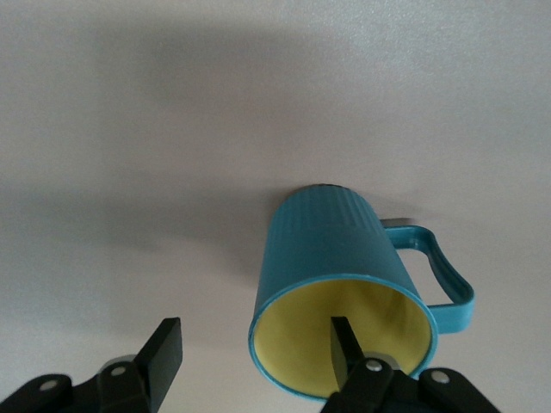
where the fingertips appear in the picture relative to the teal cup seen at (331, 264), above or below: below
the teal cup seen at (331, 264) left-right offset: right 3.2 centimetres
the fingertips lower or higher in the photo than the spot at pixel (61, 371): higher
